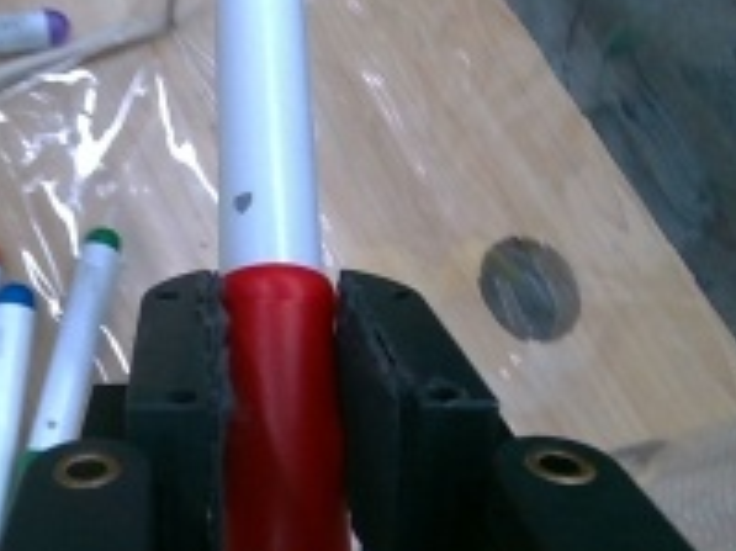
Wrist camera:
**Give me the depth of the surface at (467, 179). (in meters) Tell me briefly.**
Maybe 0.386 m.

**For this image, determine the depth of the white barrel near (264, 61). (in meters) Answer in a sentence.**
The white barrel near (264, 61) sits about 0.120 m away.

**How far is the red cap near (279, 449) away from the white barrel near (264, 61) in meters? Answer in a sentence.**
The distance is about 0.059 m.

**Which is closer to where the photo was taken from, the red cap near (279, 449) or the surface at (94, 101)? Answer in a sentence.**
The red cap near (279, 449) is closest.

